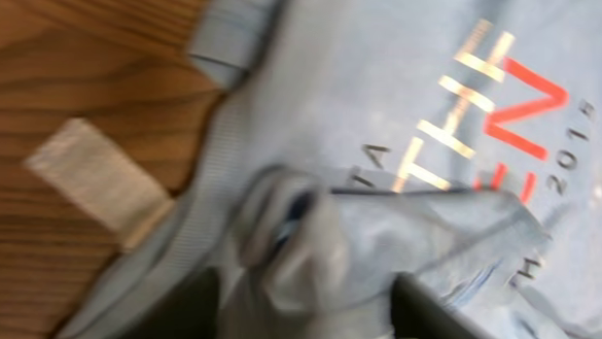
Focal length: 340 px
Of the spot at pixel (574, 168) and the spot at pixel (208, 216), which one is farther from the camera? Use a full sentence. Answer: In this photo, of the spot at pixel (208, 216) and the spot at pixel (574, 168), the more distant one is the spot at pixel (574, 168).
Does the camera see the spot at pixel (500, 99) from a shorter distance than the spot at pixel (40, 315)? Write 1 for yes and 0 for no. Answer: 0
Range to the spot at pixel (413, 78)? A rough figure will do. Use a full sentence. Answer: Measured from the camera, the spot at pixel (413, 78) is 168 mm away.
Please give distance of the spot at pixel (208, 216) from the spot at pixel (40, 315). A rough figure will do. Use a full sentence. Answer: The spot at pixel (40, 315) lies at a distance from the spot at pixel (208, 216) of about 79 mm.
Looking from the camera, how much further away is the spot at pixel (517, 231) than the spot at pixel (459, 71)? A rough figure will do. Use a full sentence. Answer: The additional distance from the camera to the spot at pixel (517, 231), beyond the spot at pixel (459, 71), is 30 mm.
How far are the spot at pixel (574, 168) and the spot at pixel (500, 99) from each other? A rough figure will do. Use a full sentence. Answer: The distance from the spot at pixel (574, 168) to the spot at pixel (500, 99) is 81 mm.
Roughly how far is the spot at pixel (413, 78) from the spot at pixel (517, 231) in the actual scene? A rough figure will do. Use a full sentence. Answer: The direct distance between the spot at pixel (413, 78) and the spot at pixel (517, 231) works out to 121 mm.
